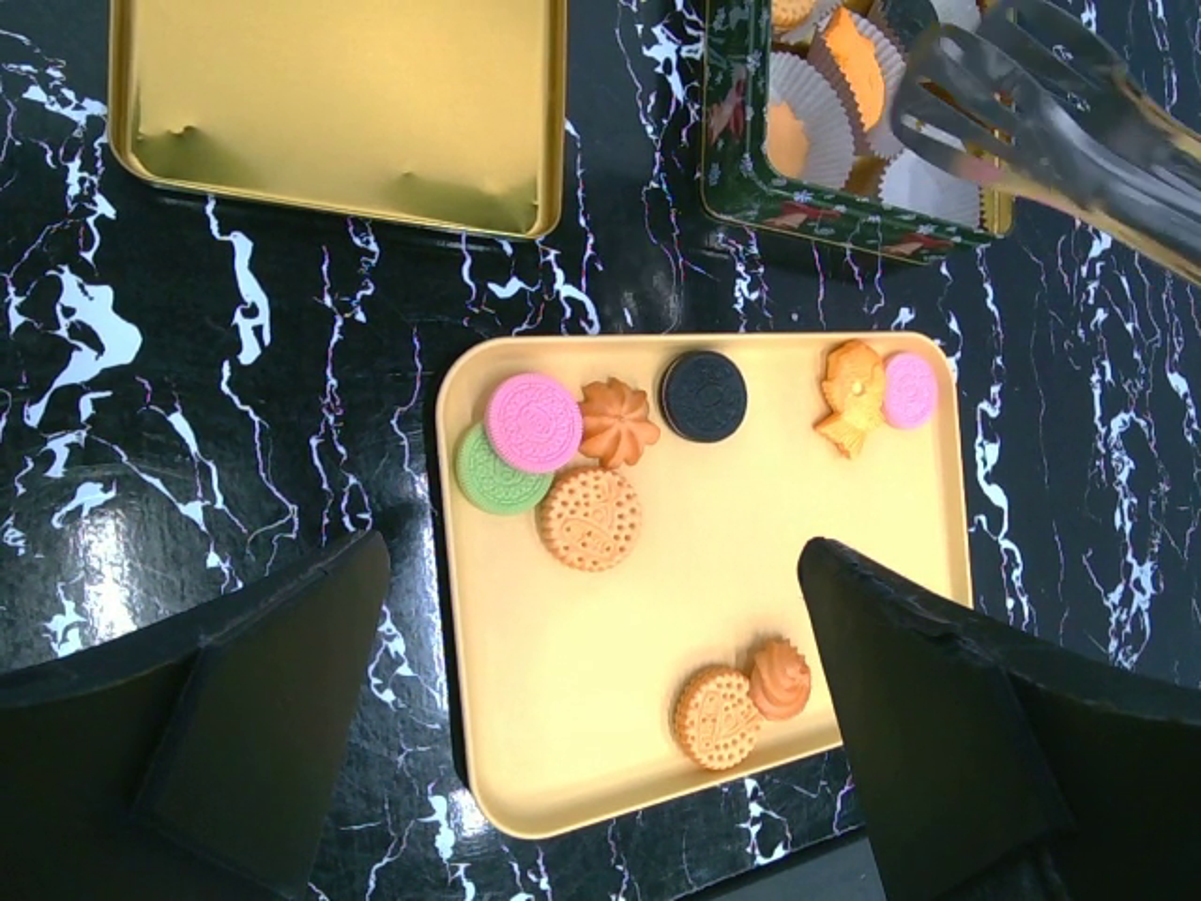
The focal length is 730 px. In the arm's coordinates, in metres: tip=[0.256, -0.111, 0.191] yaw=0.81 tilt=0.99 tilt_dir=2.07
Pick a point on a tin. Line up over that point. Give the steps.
Tin: at (845, 216)
Spot straight below the gripper: (421, 522)
Gap right in the picture ≈ 0.200 m
Gap up in the picture ≈ 0.154 m
Picture right, in the arm's axes = (cos(yaw), sin(yaw)) = (cos(0.81), sin(0.81)) = (0.689, 0.724)
Picture up, in the arm's axes = (-sin(yaw), cos(yaw)) = (-0.724, 0.689)
Move = gap right × picture right + gap up × picture up = 0.200 × (0.689, 0.724) + 0.154 × (-0.724, 0.689) = (0.026, 0.251) m
Target = tip + move = (0.256, -0.111) + (0.026, 0.251) = (0.282, 0.140) m
Distance to move = √(0.026² + 0.251²) = 0.252 m
Lined up to begin with (within 0.02 m)? 0.252 ≥ 0.02, so no
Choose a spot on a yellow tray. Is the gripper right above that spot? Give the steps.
Yellow tray: at (563, 733)
Spot straight below the gripper: (421, 522)
Gap right in the picture ≈ 0.066 m
Gap up in the picture ≈ -0.097 m
Picture right, in the arm's axes = (cos(yaw), sin(yaw)) = (cos(0.81), sin(0.81)) = (0.689, 0.724)
Picture up, in the arm's axes = (-sin(yaw), cos(yaw)) = (-0.724, 0.689)
Move = gap right × picture right + gap up × picture up = 0.066 × (0.689, 0.724) + (-0.097) × (-0.724, 0.689) = (0.116, -0.019) m
Target = tip + move = (0.256, -0.111) + (0.116, -0.019) = (0.372, -0.130) m
Distance to move = √(0.116² + (-0.019)²) = 0.118 m
Lined up (within 0.02 m)? 0.118 ≥ 0.02, so no
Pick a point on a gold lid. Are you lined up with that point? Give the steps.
Gold lid: at (338, 94)
Spot straight below the gripper: (421, 522)
Gap right in the picture ≈ -0.039 m
Gap up in the picture ≈ 0.178 m
Picture right, in the arm's axes = (cos(yaw), sin(yaw)) = (cos(0.81), sin(0.81)) = (0.689, 0.724)
Picture up, in the arm's axes = (-sin(yaw), cos(yaw)) = (-0.724, 0.689)
Move = gap right × picture right + gap up × picture up = -0.039 × (0.689, 0.724) + 0.178 × (-0.724, 0.689) = (-0.156, 0.094) m
Target = tip + move = (0.256, -0.111) + (-0.156, 0.094) = (0.100, -0.017) m
Distance to move = √((-0.156)² + 0.094²) = 0.182 m
Lined up (within 0.02 m)? 0.182 ≥ 0.02, so no
